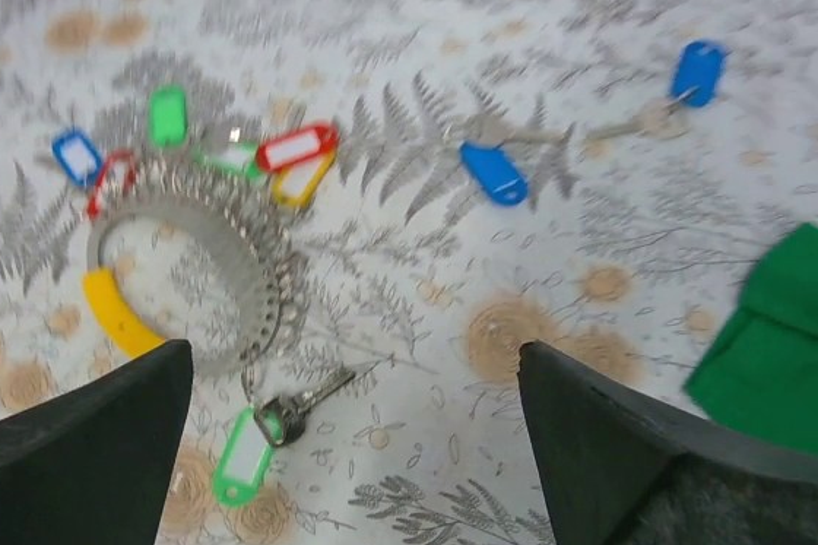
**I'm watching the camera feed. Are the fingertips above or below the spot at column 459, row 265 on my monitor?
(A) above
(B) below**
(B)

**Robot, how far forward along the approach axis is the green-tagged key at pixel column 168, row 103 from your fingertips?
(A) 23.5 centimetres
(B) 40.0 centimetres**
(A)

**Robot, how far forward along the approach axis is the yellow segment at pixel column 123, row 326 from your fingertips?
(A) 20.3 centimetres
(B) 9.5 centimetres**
(B)

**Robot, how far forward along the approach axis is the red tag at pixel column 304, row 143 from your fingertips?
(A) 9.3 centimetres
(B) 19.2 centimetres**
(B)

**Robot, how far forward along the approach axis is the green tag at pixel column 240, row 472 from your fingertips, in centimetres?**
2.3 centimetres.

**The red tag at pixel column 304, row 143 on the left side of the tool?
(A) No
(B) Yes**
(B)

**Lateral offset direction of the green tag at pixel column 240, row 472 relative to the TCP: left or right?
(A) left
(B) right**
(A)

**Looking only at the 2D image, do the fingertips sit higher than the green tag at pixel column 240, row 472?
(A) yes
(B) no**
(A)

